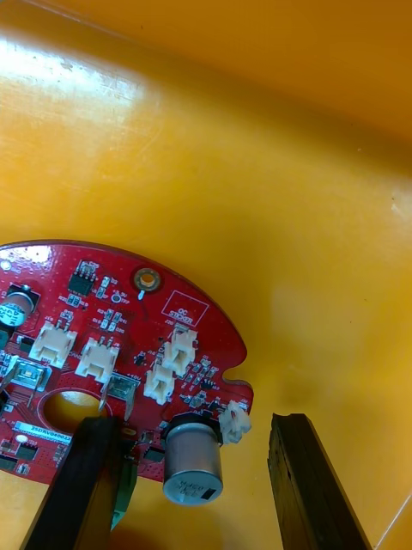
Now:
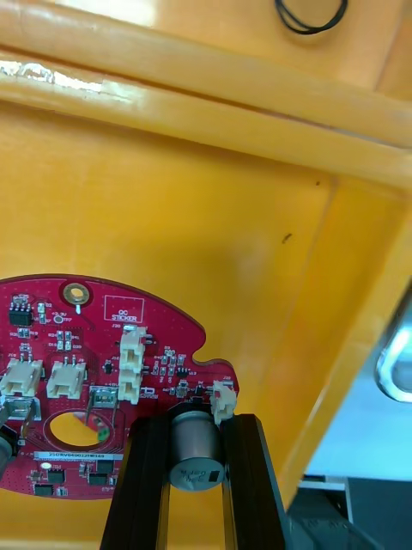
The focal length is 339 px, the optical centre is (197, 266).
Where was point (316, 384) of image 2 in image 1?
out of view
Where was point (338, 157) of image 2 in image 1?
out of view
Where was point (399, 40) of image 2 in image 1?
out of view
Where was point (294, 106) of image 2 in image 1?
out of view
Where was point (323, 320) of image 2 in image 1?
out of view
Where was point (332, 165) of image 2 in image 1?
out of view
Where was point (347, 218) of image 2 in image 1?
out of view
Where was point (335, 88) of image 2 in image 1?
out of view
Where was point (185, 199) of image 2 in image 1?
[313, 251]
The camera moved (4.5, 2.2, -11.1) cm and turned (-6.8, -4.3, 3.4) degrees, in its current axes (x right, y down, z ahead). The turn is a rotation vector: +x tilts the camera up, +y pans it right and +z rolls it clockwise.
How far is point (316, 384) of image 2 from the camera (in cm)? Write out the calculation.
Match in image 1: out of view, so can't triangulate
Depth by eye ~ 19.3 cm
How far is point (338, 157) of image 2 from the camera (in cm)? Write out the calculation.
Match in image 1: out of view, so can't triangulate
Depth by eye ~ 13.2 cm
